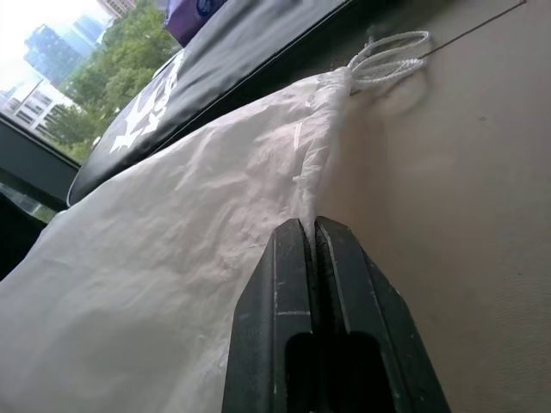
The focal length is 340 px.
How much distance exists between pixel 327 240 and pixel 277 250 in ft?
0.039

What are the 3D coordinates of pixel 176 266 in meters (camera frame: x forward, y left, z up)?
(0.140, 0.041, -0.024)

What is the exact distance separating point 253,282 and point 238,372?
0.019 meters

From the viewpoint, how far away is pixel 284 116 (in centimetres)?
14.7

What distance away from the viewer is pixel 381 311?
63 millimetres

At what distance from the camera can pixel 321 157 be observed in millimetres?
105

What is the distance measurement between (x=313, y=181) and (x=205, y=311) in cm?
5.8

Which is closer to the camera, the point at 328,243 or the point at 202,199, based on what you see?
the point at 328,243

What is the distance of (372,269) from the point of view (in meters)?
0.071

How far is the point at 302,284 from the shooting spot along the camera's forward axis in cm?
6.7

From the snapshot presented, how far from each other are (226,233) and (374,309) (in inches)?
3.07

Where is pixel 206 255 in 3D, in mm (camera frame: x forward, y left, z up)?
(132, 27, -19)

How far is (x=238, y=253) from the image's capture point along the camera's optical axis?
0.397 feet

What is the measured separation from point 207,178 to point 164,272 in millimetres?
46

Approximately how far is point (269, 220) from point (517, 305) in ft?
0.259

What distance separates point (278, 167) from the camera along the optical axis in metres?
0.130

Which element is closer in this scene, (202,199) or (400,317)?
(400,317)

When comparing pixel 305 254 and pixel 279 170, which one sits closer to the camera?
pixel 305 254

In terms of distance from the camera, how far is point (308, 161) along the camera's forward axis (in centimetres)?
10.4

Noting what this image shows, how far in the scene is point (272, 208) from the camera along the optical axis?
0.395 ft

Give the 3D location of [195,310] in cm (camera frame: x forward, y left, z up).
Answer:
(11.9, 2.9, -3.6)
